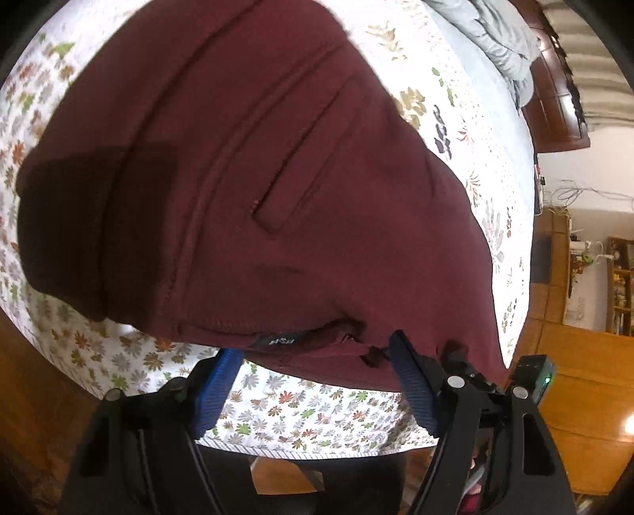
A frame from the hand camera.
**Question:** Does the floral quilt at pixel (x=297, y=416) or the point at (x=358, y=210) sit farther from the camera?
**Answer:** floral quilt at pixel (x=297, y=416)

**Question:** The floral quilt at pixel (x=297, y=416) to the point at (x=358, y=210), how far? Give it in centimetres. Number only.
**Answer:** 16.6

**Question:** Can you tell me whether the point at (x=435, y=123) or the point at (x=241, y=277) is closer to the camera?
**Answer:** point at (x=241, y=277)

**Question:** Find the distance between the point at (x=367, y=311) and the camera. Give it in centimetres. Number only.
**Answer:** 16.0

